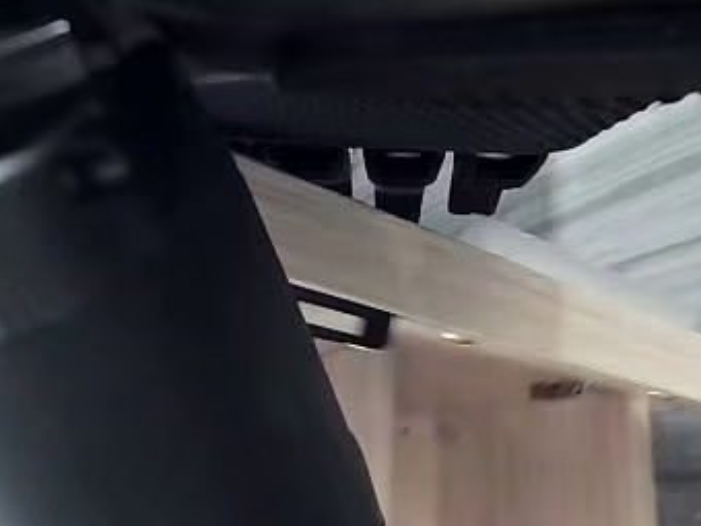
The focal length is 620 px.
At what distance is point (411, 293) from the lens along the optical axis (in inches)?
4.61

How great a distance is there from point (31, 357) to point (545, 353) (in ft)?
0.36

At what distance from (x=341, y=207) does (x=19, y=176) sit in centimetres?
6.2

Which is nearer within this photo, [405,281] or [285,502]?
[285,502]

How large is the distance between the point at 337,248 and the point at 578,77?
0.05 meters

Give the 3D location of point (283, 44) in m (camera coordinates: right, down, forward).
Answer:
(-0.006, -0.019, 0.057)

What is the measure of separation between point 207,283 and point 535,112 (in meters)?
0.04

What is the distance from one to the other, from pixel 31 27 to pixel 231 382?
0.03m

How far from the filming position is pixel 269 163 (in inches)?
3.96

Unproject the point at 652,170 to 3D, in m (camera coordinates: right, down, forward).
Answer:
(0.478, -0.147, 0.987)

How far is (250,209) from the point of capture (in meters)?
0.06

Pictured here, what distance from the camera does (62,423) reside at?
0.05m

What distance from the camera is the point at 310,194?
103 mm

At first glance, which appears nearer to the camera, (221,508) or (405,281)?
(221,508)

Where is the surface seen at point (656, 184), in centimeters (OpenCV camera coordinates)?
(47.8, -12.2, 97.2)

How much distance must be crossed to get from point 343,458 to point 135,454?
0.02 metres

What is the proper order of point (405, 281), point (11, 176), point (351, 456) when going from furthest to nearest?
point (405, 281), point (351, 456), point (11, 176)

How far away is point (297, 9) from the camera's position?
0.05m

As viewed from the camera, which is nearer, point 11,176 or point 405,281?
point 11,176

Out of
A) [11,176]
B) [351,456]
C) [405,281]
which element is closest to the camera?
[11,176]

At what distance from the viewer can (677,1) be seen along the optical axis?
2.14 inches

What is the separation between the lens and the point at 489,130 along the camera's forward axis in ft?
0.25

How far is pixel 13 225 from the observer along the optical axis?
0.05 metres
